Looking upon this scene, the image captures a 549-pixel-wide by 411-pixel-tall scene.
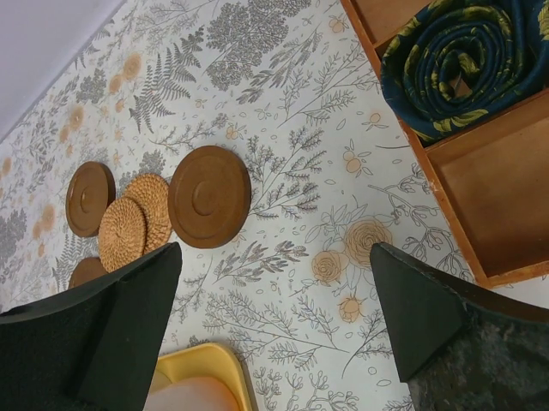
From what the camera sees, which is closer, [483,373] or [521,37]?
[483,373]

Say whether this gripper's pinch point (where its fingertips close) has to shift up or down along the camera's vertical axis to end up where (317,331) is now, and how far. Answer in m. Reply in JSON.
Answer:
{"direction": "down", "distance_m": 0.085}

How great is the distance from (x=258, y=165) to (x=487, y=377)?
283 millimetres

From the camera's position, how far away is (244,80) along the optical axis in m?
0.355

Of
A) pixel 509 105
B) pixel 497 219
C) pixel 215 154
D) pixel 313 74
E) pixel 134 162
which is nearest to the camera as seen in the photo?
pixel 509 105

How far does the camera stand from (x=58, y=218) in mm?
532

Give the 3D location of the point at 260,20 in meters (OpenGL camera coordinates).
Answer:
(-0.018, 0.200, -0.352)

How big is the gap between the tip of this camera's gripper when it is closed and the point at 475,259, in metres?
0.121

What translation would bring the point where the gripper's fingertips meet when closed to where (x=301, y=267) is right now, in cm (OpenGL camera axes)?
(2.2, -3.3, -14.8)

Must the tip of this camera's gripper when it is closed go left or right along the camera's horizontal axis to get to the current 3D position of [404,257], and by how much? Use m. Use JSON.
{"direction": "right", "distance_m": 0.047}

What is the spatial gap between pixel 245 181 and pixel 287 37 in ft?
0.492

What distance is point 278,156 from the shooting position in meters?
0.323

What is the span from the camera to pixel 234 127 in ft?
1.165

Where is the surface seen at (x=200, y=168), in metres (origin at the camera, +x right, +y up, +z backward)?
(-0.083, 0.044, -0.361)

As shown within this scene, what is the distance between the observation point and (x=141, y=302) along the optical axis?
0.107 meters

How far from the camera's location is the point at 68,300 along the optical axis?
0.083 meters

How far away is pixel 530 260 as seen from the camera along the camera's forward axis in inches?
8.22

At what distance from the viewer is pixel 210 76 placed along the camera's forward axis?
1.256ft

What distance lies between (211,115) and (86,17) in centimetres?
34.3

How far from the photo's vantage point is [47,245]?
1.784 ft

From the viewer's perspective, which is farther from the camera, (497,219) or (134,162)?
(134,162)

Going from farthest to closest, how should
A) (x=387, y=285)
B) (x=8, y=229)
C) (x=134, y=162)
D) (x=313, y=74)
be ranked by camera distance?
(x=8, y=229)
(x=134, y=162)
(x=313, y=74)
(x=387, y=285)

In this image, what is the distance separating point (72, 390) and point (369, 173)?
0.801ft

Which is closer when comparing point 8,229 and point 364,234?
point 364,234

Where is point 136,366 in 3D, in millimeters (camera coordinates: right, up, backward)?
(-44, -49, -104)

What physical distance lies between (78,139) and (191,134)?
25.6 cm

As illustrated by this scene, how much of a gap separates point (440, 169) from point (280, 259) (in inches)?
6.06
